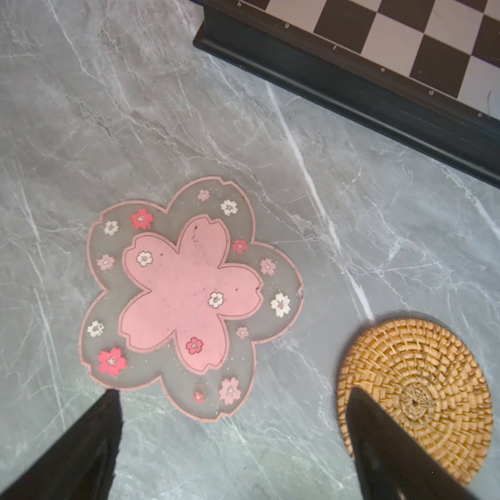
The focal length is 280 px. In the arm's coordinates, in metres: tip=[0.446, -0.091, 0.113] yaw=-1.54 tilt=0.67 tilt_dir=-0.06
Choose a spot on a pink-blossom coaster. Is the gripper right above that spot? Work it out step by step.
Pink-blossom coaster: pixel (201, 294)
Where the gripper would land: (221, 357)
Offset right in the image: about -0.015 m
Offset up in the image: about 0.038 m
Image right, in the arm's axes = (cos(yaw), sin(yaw)) = (cos(-1.54), sin(-1.54)) = (0.031, -1.000)
Image up, in the arm's axes = (-sin(yaw), cos(yaw)) = (1.000, 0.031)
Move = offset right * image right + offset up * image up = -0.015 * (0.031, -1.000) + 0.038 * (1.000, 0.031) = (0.038, 0.016) m
Target = tip + move = (0.446, -0.091) + (0.038, 0.016) = (0.484, -0.075) m
Distance to move = sqrt(0.038^2 + 0.016^2) = 0.041 m
Lined up (within 0.02 m)? 0.041 >= 0.02, so no
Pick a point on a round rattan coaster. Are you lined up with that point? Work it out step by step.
Round rattan coaster: pixel (407, 360)
Where the gripper would land: (221, 357)
Offset right in the image: about 0.127 m
Offset up in the image: about -0.004 m
Image right, in the arm's axes = (cos(yaw), sin(yaw)) = (cos(-1.54), sin(-1.54)) = (0.031, -1.000)
Image up, in the arm's axes = (-sin(yaw), cos(yaw)) = (1.000, 0.031)
Move = offset right * image right + offset up * image up = 0.127 * (0.031, -1.000) + (-0.004) * (1.000, 0.031) = (0.000, -0.127) m
Target = tip + move = (0.446, -0.091) + (0.000, -0.127) = (0.446, -0.218) m
Distance to move = sqrt(0.000^2 + (-0.127)^2) = 0.127 m
Lined up (within 0.02 m)? 0.127 >= 0.02, so no
